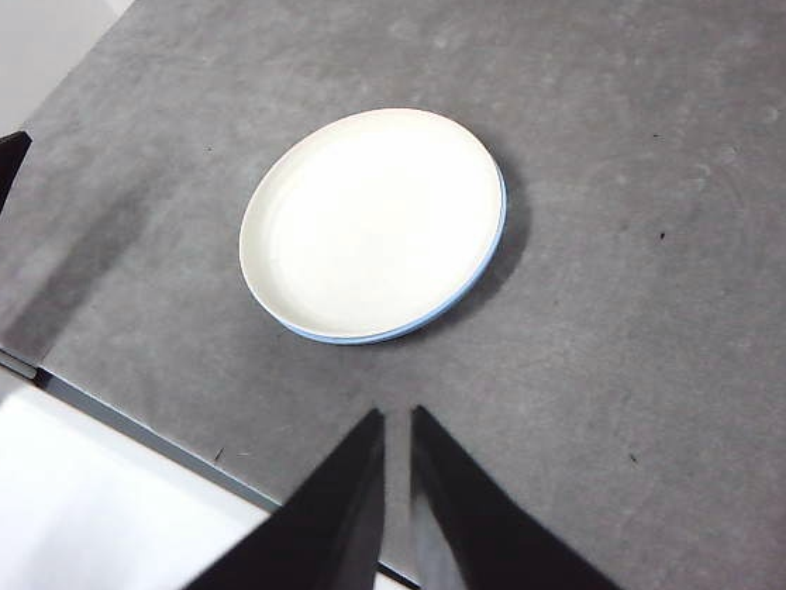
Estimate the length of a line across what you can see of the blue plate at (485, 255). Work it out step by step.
Real size ≈ 19.9 cm
Edge pixels: (263, 307), (482, 143)
Size in the image = √((482 − 263)² + (307 − 143)²) = 274 px
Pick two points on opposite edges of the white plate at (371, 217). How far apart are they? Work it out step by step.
Real size ≈ 19.9 cm
Edge pixels: (265, 309), (480, 141)
Size in the image = √((480 − 265)² + (309 − 141)²) = 273 px
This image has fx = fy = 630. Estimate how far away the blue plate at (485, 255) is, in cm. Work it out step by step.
Distance from the camera = focal length × real size / size in the image = 630 × 19.9 / 274 = 45.8 cm
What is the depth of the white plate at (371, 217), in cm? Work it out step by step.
Distance from the camera = focal length × real size / size in the image = 630 × 19.9 / 273 = 45.9 cm
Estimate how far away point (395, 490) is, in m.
0.38
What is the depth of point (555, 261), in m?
0.43
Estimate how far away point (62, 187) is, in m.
0.68
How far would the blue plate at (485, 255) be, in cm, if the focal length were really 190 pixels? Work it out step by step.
Distance from the camera = focal length × real size / size in the image = 190 × 19.9 / 274 = 13.8 cm
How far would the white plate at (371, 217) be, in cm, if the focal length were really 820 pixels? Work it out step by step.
Distance from the camera = focal length × real size / size in the image = 820 × 19.9 / 273 = 59.8 cm
